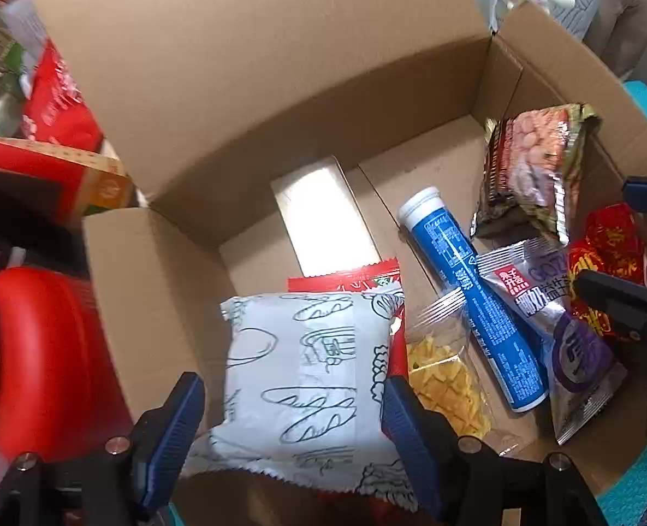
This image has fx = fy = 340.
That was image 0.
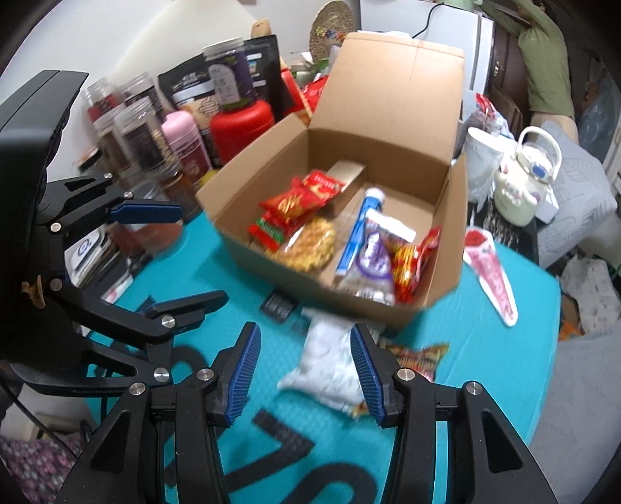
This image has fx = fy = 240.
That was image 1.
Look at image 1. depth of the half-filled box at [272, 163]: 30.6cm
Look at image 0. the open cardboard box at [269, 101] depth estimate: 14.9cm
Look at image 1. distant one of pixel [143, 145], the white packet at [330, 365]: Pixel [143, 145]
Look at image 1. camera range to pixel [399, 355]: 20.2cm
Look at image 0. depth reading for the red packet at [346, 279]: 16.5cm
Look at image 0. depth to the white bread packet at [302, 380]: 10.9cm
